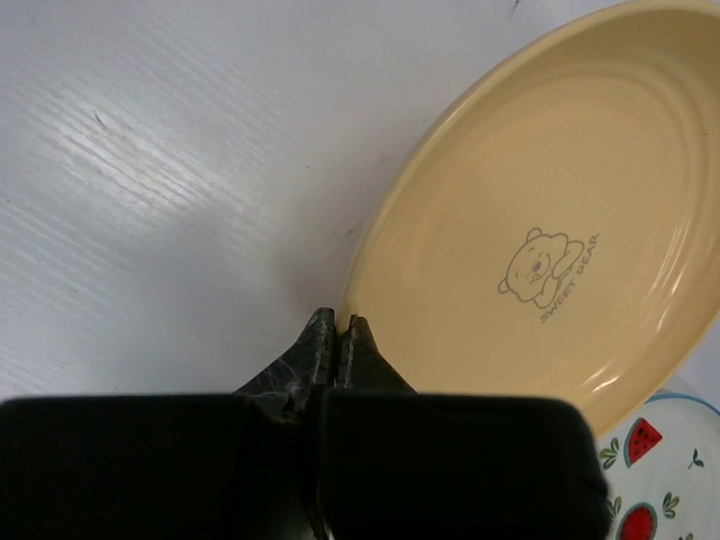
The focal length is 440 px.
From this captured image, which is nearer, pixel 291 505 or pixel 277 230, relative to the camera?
pixel 291 505

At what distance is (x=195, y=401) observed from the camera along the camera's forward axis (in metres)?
0.034

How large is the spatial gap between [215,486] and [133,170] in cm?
18.4

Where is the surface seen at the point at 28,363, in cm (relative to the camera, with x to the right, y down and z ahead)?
(-13.4, 3.6, 17.7)

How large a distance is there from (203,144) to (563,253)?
0.162 m

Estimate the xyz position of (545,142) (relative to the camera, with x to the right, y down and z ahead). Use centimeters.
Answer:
(6.4, -4.6, 15.2)

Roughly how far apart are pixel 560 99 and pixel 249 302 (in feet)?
0.494

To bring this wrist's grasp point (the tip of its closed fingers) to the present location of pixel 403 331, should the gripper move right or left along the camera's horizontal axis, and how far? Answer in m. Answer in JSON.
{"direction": "right", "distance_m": 0.022}

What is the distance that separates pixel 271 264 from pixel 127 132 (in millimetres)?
82

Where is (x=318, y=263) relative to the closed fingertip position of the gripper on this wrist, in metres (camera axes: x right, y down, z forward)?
(-0.014, -0.022, 0.067)

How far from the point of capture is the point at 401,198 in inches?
5.25

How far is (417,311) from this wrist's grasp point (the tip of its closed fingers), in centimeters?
3.1

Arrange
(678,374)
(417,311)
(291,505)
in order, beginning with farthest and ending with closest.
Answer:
(678,374)
(417,311)
(291,505)

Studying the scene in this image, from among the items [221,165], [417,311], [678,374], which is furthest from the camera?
[678,374]

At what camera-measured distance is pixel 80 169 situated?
178mm

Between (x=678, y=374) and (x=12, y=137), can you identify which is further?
(x=678, y=374)

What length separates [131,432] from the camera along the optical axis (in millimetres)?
32

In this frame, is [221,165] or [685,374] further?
[685,374]

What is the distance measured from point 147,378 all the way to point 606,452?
0.284 meters

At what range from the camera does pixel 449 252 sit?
0.524ft

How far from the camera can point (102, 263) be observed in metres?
0.183

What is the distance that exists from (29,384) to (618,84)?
0.817 feet

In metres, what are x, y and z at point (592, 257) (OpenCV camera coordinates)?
(0.102, -0.008, 0.192)

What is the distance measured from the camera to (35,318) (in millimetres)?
176

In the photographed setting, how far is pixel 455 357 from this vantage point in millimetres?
182

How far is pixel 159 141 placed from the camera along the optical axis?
0.616ft

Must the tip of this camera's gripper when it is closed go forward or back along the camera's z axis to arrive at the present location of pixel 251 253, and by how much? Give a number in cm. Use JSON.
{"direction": "forward", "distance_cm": 5.6}
